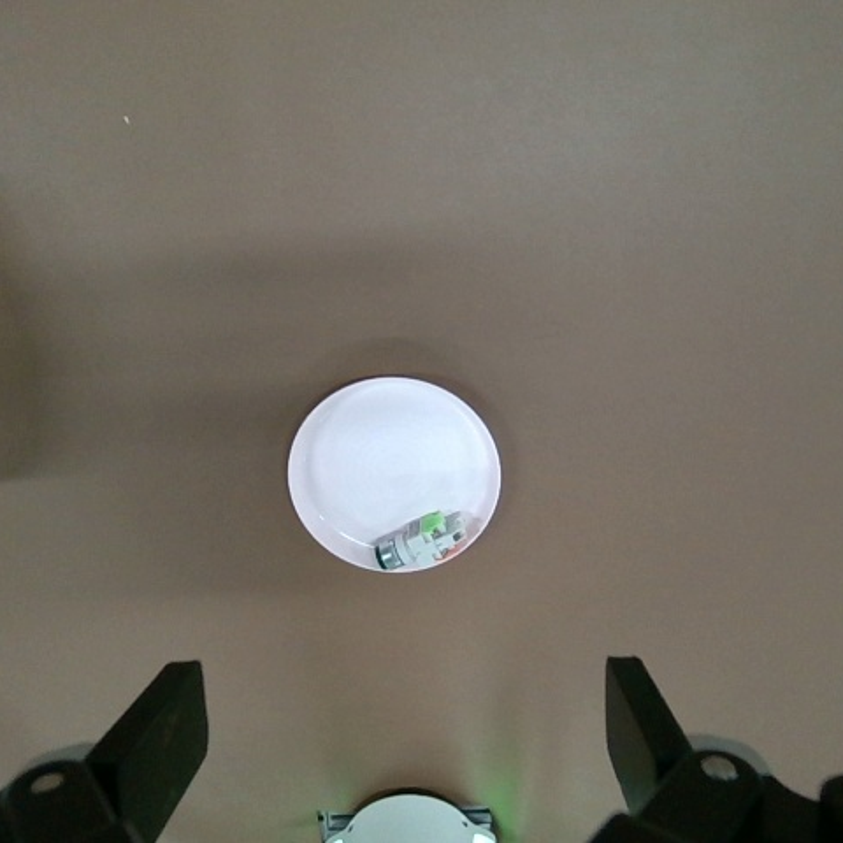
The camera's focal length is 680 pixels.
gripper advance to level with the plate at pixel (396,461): 43.6 centimetres.
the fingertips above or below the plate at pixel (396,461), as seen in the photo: Below.
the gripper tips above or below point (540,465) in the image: Below.
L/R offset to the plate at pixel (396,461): Left by 3.2 centimetres.
